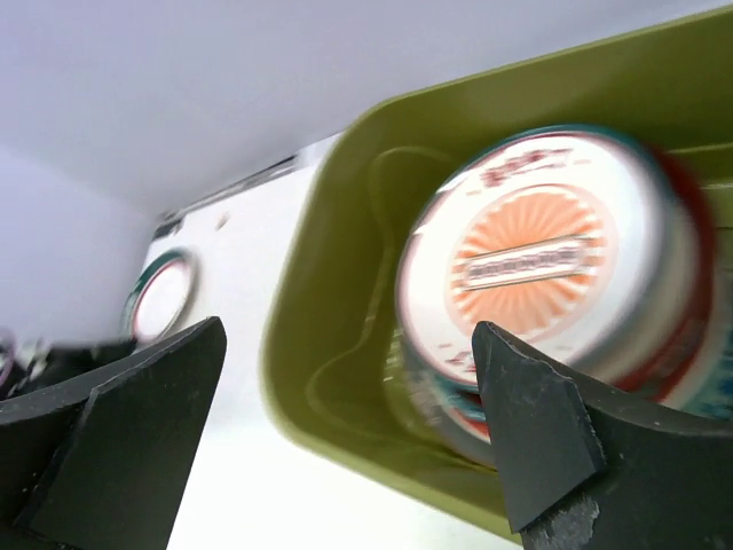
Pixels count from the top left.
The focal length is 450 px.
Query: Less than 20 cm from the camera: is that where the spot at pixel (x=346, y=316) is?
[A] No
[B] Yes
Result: [A]
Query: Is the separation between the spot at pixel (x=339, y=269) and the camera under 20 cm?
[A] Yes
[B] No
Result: [B]
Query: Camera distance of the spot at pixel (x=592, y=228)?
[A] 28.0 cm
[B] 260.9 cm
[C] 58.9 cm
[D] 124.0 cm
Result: [A]
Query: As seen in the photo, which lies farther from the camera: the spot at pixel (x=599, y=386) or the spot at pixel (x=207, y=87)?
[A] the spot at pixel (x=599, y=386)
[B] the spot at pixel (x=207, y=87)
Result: [B]
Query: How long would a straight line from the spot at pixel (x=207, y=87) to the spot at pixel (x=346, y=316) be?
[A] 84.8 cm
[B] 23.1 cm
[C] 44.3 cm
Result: [C]
